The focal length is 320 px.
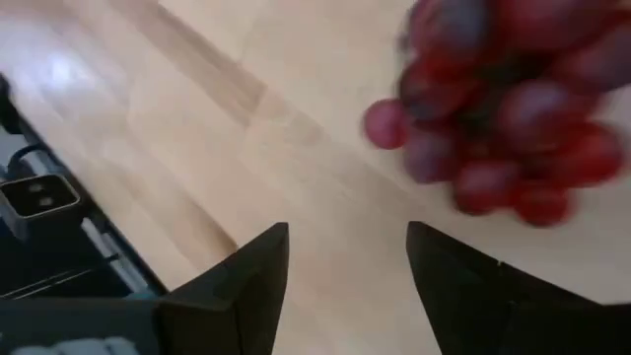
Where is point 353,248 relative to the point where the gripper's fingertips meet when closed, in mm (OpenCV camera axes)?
(7, 16, 47)

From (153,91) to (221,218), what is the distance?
0.096 metres

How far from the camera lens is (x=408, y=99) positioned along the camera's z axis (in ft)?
0.305

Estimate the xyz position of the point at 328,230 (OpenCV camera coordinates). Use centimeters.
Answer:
(0.6, 2.6, 16.2)

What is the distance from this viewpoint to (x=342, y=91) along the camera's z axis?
0.142m

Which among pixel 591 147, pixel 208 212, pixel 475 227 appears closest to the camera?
pixel 591 147

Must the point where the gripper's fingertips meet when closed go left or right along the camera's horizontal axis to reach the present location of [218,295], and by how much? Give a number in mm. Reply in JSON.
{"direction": "left", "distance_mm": 29}

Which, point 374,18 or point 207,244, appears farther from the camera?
point 207,244

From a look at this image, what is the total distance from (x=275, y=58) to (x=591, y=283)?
157mm

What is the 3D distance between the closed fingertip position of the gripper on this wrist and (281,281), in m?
0.030

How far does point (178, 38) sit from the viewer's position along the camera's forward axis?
18.8cm

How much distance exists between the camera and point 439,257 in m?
0.083

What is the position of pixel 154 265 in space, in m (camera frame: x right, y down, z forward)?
(-0.132, 0.070, 0.257)

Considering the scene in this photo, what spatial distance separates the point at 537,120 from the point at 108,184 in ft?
0.973

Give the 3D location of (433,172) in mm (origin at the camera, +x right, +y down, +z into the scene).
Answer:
(36, -2, 98)

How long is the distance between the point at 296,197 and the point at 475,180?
9.5 centimetres

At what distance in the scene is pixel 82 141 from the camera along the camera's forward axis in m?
0.273

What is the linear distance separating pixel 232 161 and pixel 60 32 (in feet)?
0.662

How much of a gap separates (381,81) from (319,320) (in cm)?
13.1

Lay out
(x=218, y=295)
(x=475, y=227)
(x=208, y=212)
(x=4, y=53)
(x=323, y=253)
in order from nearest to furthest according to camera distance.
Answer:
(x=218, y=295) < (x=475, y=227) < (x=323, y=253) < (x=208, y=212) < (x=4, y=53)

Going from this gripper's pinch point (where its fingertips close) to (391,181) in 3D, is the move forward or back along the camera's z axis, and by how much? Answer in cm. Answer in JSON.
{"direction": "forward", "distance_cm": 3.0}

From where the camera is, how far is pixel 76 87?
26.0 centimetres

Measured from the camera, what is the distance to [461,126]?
0.093 m

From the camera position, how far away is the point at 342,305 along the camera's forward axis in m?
0.167

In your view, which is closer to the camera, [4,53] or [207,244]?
[207,244]

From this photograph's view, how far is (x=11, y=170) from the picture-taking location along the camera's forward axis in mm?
283
